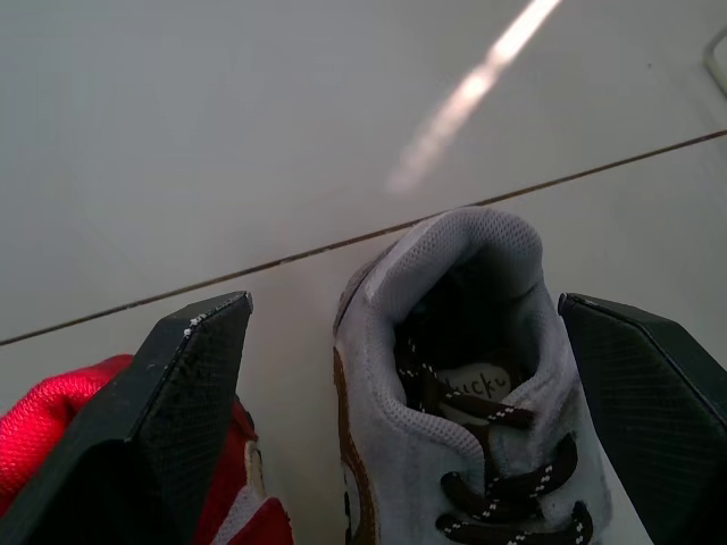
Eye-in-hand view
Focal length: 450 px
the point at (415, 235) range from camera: 0.106 metres
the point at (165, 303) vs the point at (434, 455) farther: the point at (165, 303)
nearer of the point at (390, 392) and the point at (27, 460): the point at (27, 460)
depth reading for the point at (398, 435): 0.093 metres
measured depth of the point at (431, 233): 0.103 metres
